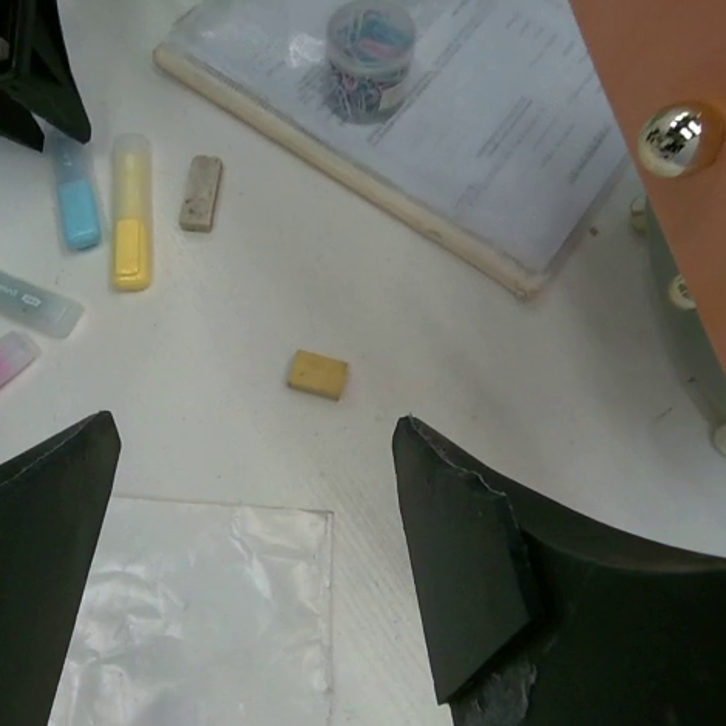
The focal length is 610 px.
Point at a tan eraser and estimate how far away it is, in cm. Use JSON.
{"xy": [317, 374], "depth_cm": 36.0}
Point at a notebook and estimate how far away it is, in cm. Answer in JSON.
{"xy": [419, 124], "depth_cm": 42.8}
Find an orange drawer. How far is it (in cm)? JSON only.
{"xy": [697, 139], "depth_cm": 18.0}
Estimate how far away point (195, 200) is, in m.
0.403
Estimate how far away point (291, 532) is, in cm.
33.5
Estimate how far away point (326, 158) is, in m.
0.416
